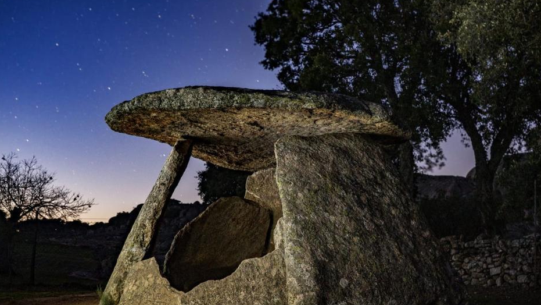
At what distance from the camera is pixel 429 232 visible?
7783 millimetres

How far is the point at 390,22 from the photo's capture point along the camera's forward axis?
60.2 feet

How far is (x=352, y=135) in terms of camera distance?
27.4 feet

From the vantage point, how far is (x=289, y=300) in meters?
6.05

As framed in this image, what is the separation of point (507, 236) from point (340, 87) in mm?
12151

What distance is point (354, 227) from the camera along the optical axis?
22.9 feet

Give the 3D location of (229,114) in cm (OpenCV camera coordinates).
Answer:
(-63, -58, 736)

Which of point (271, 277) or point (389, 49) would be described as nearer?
point (271, 277)

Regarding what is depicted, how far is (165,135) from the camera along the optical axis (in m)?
8.68

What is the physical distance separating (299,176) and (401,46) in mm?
11690

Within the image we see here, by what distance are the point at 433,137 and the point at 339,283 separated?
14.3m

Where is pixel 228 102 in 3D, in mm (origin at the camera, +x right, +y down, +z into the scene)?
(-620, -722, 6952)

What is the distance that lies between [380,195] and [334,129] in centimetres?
131

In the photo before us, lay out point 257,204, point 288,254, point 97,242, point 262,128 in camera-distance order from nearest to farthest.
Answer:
point 288,254, point 262,128, point 257,204, point 97,242

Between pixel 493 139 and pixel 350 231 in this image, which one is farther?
pixel 493 139

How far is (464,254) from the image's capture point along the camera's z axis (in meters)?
17.5

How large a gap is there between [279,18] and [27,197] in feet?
44.4

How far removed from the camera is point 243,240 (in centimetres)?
1050

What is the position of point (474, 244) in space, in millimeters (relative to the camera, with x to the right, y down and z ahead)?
(7219, 3271, 17225)

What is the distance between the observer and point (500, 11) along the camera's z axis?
11440mm

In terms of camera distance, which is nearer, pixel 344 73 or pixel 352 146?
pixel 352 146

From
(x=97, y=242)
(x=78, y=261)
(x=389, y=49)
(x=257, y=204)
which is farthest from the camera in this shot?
(x=97, y=242)

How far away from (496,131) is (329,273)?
14.6m
